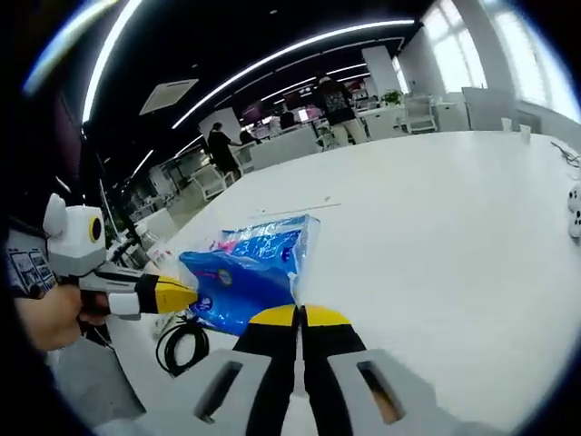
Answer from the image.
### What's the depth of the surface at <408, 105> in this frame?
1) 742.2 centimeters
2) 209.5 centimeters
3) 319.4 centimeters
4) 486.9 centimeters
2)

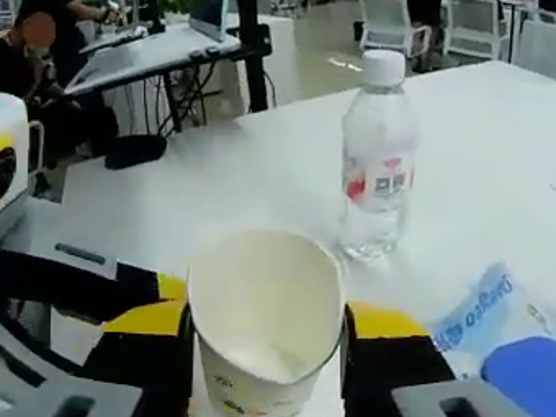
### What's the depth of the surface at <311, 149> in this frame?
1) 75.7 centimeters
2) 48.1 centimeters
2)

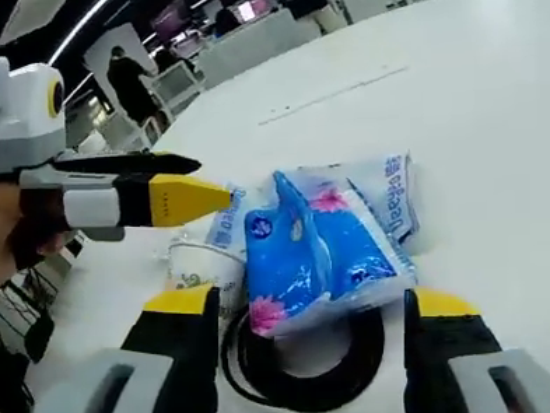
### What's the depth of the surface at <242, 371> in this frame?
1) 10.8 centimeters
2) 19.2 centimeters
2)

